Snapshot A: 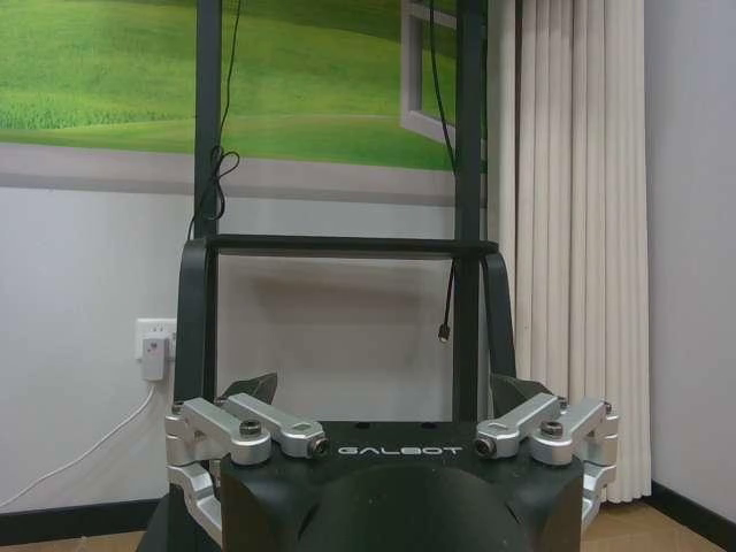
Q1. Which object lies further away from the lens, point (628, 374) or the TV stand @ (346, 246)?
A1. point (628, 374)

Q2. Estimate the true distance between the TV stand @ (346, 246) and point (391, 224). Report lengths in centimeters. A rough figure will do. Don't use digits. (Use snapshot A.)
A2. thirty-four centimetres

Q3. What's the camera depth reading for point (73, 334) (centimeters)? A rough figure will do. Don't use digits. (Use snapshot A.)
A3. eighty-nine centimetres

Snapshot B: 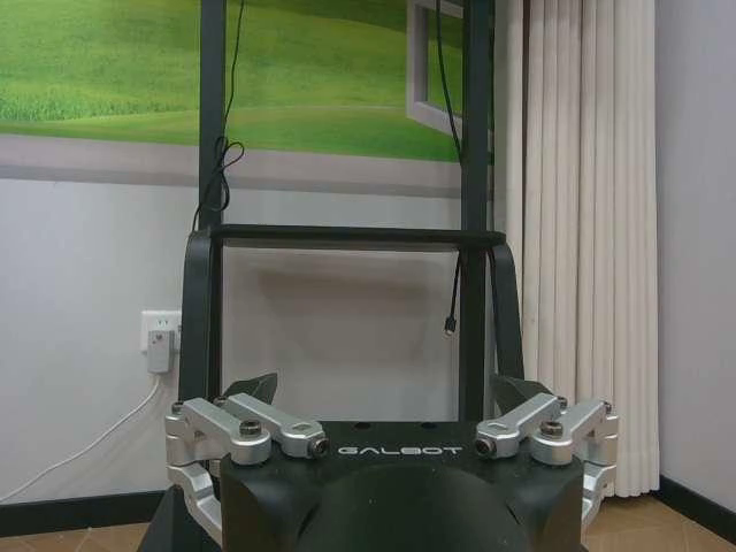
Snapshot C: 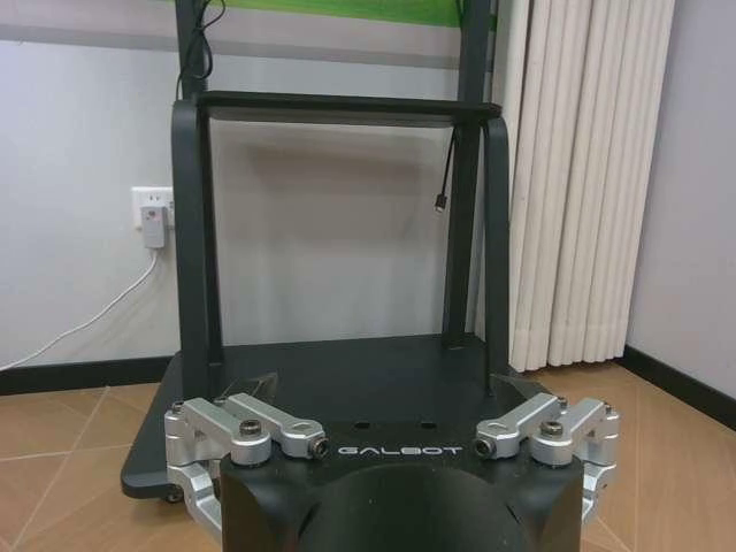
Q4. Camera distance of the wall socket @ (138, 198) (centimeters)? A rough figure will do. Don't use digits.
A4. ninety-one centimetres

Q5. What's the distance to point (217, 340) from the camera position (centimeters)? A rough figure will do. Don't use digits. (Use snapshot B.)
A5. eighty-three centimetres

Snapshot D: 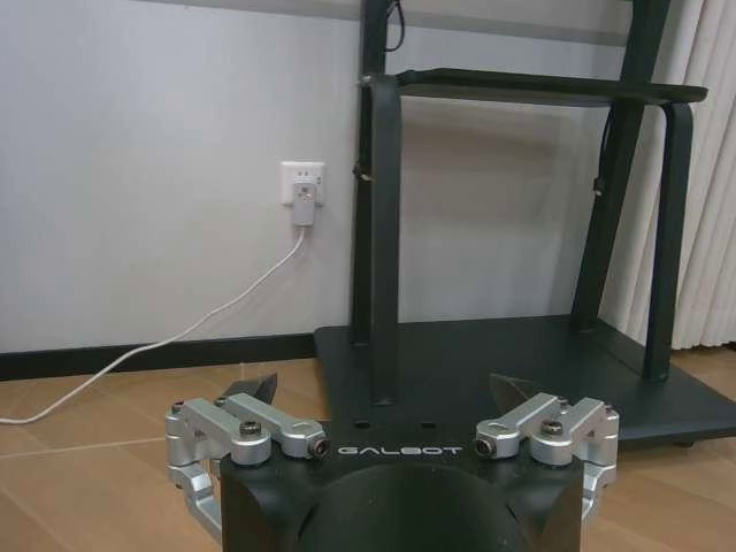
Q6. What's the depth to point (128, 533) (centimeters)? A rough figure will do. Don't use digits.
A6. fifty-eight centimetres

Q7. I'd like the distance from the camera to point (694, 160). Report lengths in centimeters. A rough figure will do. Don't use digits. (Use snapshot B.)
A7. ninety-five centimetres

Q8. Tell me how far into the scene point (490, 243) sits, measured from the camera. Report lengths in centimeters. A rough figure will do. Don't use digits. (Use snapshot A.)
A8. seventy-five centimetres

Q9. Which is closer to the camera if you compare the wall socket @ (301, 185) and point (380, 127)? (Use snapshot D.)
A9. point (380, 127)

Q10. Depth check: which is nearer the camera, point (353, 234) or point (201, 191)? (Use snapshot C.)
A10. point (201, 191)

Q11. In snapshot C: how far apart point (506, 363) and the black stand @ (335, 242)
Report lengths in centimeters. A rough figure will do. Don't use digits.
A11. forty-six centimetres

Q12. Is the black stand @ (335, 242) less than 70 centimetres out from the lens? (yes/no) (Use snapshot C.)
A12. no

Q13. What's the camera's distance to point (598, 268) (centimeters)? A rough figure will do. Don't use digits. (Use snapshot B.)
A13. ninety-seven centimetres

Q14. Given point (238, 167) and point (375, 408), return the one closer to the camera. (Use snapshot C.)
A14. point (375, 408)

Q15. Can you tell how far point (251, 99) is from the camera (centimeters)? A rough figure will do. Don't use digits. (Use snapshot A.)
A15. ninety-six centimetres

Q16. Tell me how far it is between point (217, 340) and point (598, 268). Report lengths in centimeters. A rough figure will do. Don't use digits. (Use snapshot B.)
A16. eighty centimetres

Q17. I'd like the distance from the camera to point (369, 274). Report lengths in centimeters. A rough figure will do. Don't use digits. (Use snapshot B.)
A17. one hundred one centimetres

